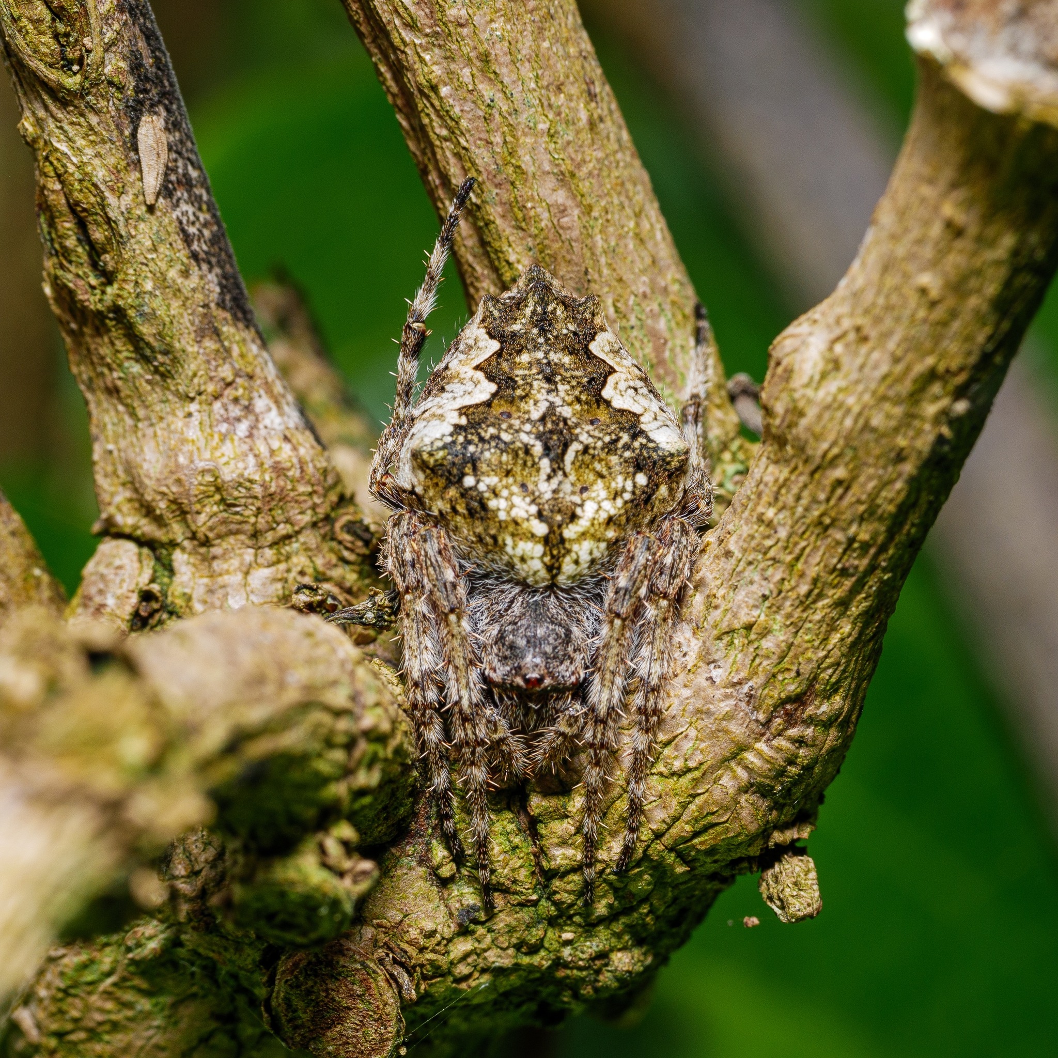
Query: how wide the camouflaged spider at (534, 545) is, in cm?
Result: 1.3 cm
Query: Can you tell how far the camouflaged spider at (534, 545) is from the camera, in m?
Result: 0.061 m
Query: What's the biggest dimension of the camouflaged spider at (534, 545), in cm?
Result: 3.1 cm
